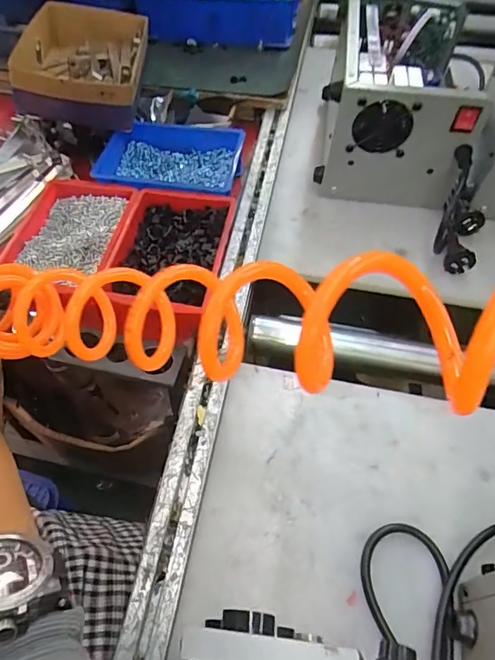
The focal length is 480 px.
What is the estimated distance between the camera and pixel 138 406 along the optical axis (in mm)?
1050

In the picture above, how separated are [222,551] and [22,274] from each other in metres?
0.284

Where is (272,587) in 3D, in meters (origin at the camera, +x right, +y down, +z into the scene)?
(0.020, 0.219, 0.405)

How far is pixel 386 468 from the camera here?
1.526 feet

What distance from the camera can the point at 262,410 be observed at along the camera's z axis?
49.5cm

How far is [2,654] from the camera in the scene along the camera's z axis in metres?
0.190

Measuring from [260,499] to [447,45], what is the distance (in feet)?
2.354

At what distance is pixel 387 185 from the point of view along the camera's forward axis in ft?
2.169

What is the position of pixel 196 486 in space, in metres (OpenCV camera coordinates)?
(-0.048, 0.146, 0.439)

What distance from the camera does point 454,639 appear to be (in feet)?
1.245

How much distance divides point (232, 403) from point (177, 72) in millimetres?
695

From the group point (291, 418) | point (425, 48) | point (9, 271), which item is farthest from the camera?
point (425, 48)

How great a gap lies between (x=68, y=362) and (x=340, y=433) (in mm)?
307

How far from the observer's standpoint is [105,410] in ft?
3.434

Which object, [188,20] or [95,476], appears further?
[95,476]

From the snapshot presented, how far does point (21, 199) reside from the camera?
0.669 m

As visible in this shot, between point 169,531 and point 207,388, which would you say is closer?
point 169,531

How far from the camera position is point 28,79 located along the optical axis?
627mm

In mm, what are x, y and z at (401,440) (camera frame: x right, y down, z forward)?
(150, 110, 482)

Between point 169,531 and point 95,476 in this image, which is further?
point 95,476

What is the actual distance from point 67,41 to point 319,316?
88.9 centimetres

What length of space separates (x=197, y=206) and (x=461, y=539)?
47.5 centimetres

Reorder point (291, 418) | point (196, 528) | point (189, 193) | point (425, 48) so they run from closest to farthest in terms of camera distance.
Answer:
point (196, 528) < point (291, 418) < point (189, 193) < point (425, 48)
